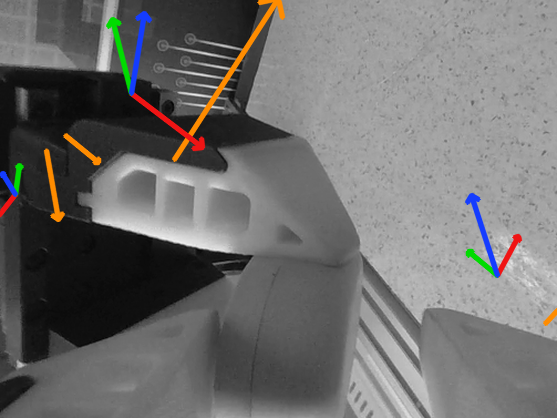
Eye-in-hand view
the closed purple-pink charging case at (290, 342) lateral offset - 0.6 cm to the left
